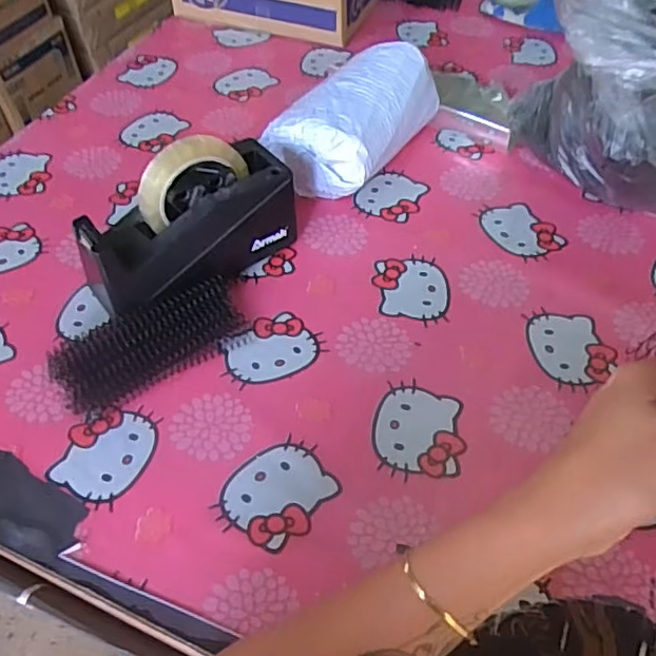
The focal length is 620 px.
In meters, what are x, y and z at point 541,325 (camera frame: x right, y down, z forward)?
(0.200, -0.002, 0.586)

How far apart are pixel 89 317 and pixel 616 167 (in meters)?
0.54

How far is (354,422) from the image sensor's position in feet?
1.70

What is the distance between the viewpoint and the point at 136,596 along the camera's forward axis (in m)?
0.43

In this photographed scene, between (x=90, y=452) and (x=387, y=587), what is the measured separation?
0.31 metres

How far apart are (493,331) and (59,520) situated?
0.40m

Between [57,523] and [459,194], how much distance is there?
1.717ft

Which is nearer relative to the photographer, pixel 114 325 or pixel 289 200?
pixel 114 325

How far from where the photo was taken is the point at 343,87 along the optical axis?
0.67 m

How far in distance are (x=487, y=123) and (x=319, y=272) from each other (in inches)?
11.92

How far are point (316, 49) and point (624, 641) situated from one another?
845mm

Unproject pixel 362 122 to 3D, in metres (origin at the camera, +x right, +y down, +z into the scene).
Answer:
(0.035, -0.211, 0.641)

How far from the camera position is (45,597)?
46.4 centimetres

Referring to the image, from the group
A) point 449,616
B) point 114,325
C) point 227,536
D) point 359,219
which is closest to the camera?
point 449,616

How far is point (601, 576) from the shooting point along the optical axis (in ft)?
1.44

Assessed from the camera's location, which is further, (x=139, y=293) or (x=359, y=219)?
(x=359, y=219)

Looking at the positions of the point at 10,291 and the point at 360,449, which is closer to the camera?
the point at 360,449

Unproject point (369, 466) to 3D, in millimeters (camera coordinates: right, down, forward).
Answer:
(33, 109, 493)

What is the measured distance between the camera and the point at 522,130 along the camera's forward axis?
75.2 centimetres

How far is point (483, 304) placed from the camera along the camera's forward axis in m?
0.60

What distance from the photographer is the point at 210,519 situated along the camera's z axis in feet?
1.53

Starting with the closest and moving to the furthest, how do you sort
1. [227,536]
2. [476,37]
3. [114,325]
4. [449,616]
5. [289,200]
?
[449,616] → [227,536] → [114,325] → [289,200] → [476,37]

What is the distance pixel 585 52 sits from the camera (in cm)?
57.0
